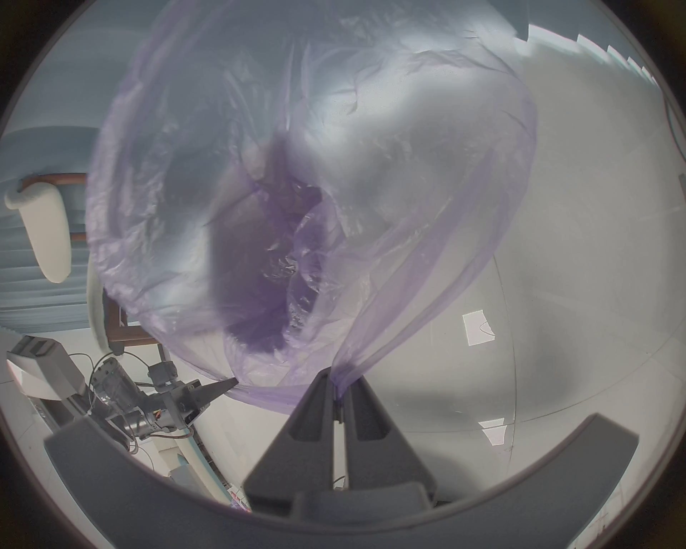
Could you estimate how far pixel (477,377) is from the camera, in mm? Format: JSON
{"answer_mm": 234}
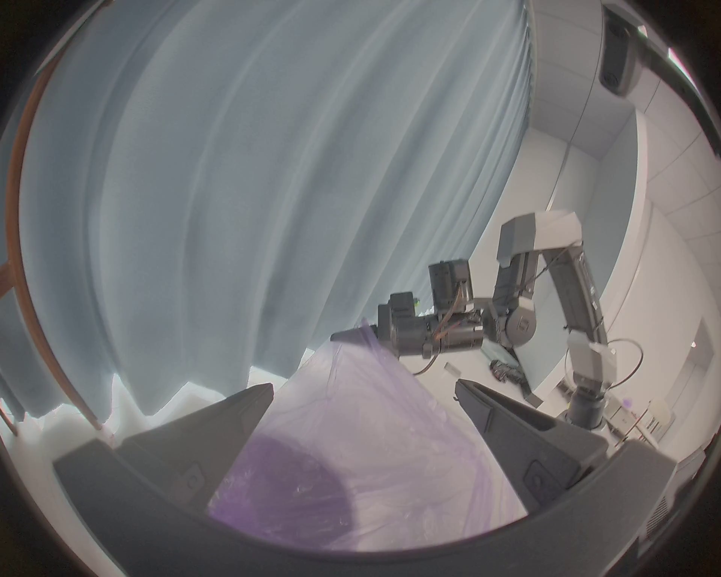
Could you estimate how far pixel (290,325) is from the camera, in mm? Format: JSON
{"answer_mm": 436}
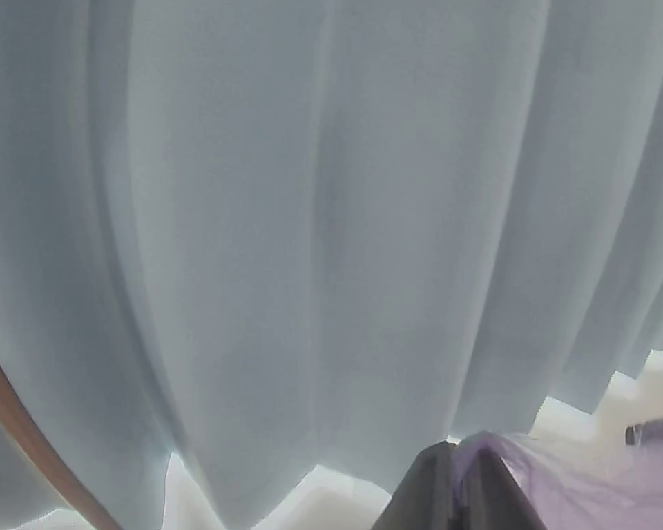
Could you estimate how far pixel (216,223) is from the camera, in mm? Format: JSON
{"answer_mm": 231}
